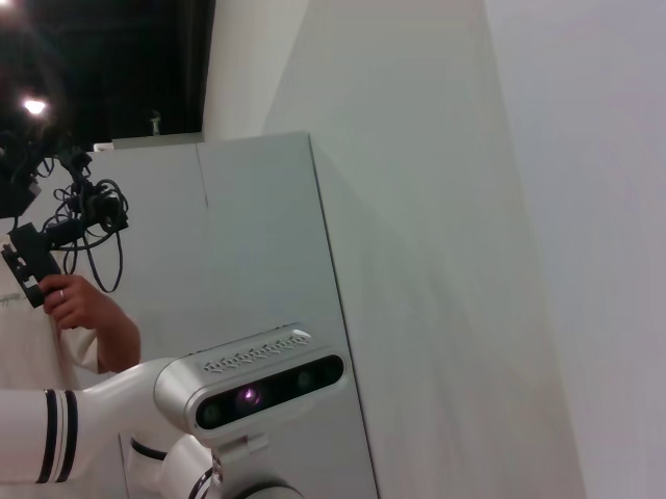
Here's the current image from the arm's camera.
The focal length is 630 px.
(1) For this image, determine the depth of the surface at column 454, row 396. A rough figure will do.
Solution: 1.2 m
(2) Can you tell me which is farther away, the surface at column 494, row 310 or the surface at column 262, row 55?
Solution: The surface at column 262, row 55
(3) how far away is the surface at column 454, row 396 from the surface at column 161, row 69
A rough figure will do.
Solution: 3.3 m
